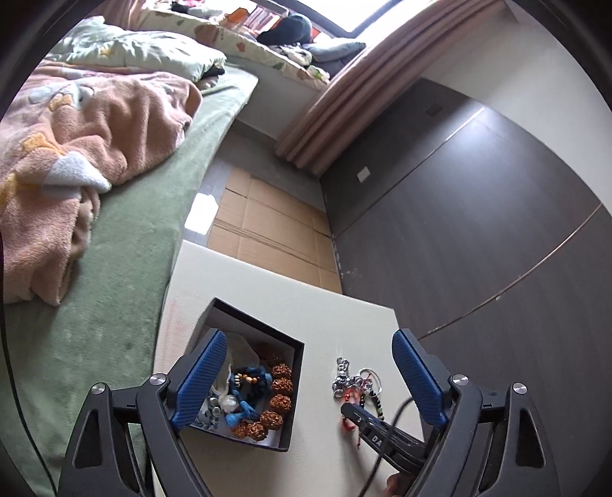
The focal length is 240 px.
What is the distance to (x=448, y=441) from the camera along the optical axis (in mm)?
43

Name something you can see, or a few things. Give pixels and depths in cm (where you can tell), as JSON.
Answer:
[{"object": "blue knotted bracelet", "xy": [249, 386]}, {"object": "black jewelry box", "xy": [285, 432], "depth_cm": 16.7}, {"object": "brown bead bracelet", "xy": [281, 384]}, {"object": "peach blanket", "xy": [77, 134]}]

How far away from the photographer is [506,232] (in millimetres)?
577

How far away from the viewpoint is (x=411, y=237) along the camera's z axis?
3.043ft

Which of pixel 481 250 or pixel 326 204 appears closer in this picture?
pixel 481 250

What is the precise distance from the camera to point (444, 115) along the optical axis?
2.963 feet

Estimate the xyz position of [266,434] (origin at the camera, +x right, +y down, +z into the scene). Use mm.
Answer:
(-35, 144, 162)

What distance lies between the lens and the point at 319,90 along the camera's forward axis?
4.023 ft

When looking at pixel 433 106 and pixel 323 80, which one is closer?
pixel 433 106

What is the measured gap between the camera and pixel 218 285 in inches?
10.69

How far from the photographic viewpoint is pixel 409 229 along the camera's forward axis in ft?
3.100

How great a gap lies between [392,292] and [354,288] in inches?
9.05

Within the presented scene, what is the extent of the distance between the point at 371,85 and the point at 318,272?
1.186 metres

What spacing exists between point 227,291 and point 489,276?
30.08 inches

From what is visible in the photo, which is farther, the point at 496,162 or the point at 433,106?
the point at 433,106

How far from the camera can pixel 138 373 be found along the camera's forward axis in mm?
160

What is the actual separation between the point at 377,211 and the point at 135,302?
113.9 cm

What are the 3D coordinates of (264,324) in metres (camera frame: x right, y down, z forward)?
(-0.041, 0.055, 0.214)
